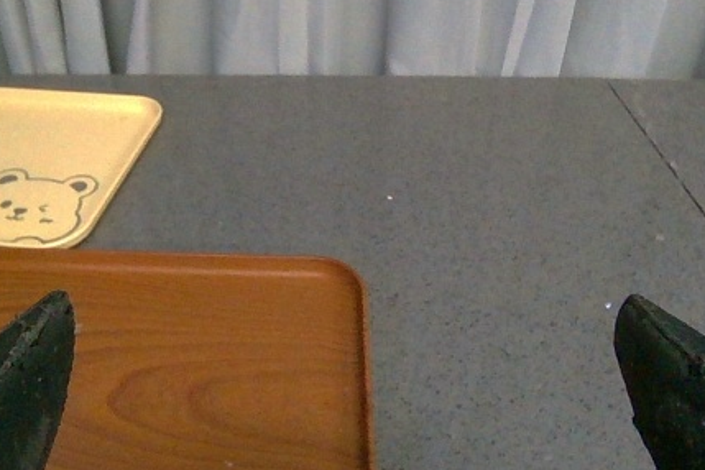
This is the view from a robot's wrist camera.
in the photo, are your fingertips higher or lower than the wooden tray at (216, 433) Higher.
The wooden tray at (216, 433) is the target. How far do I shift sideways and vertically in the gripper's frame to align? Left by 4.8 centimetres / down by 22.5 centimetres.
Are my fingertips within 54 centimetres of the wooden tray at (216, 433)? Yes.
